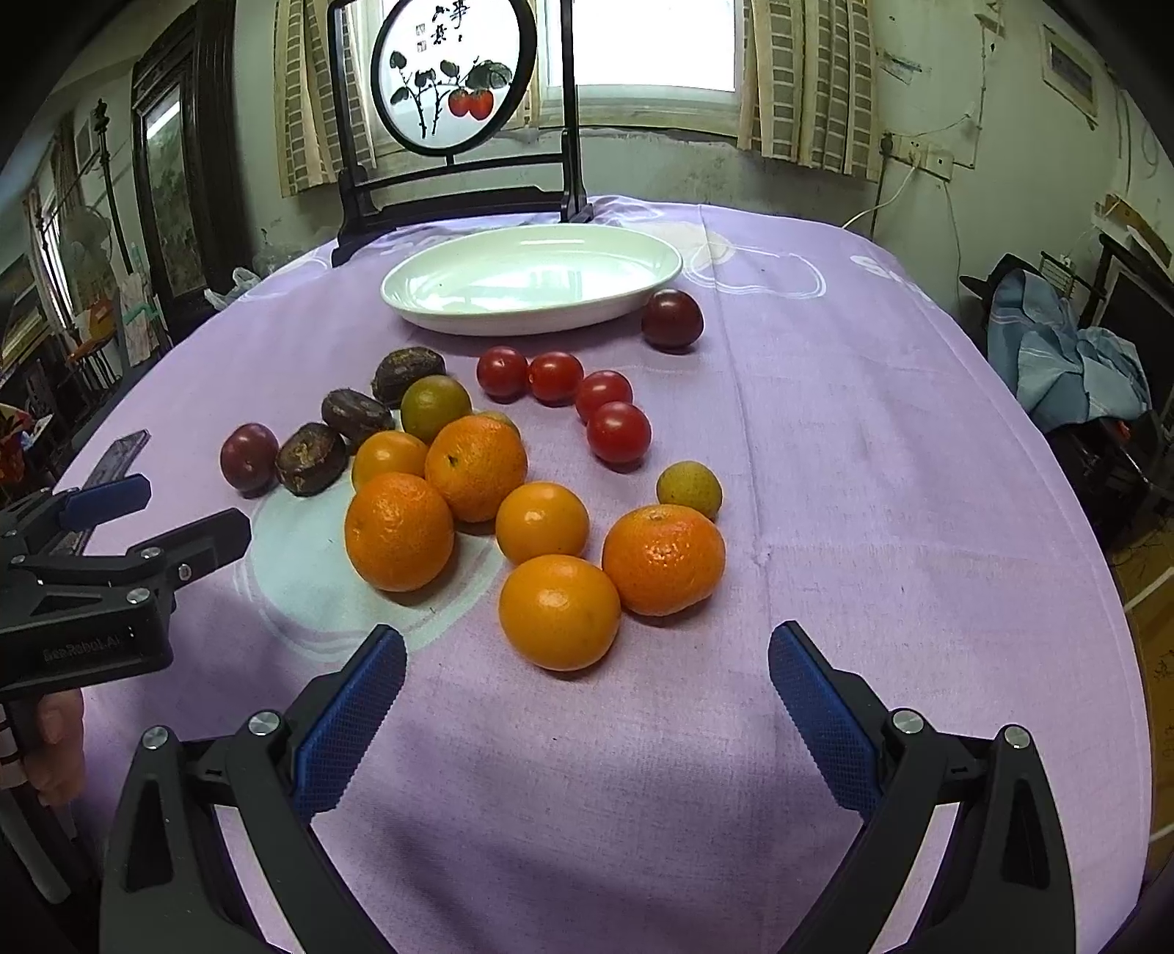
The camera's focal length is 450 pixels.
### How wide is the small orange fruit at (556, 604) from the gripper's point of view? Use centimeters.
Around 3.8 cm.

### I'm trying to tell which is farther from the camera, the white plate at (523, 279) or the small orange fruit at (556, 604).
The white plate.

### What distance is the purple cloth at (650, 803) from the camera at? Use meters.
Around 0.115 m.

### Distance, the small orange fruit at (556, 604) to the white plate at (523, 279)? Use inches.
Around 13.4 in.

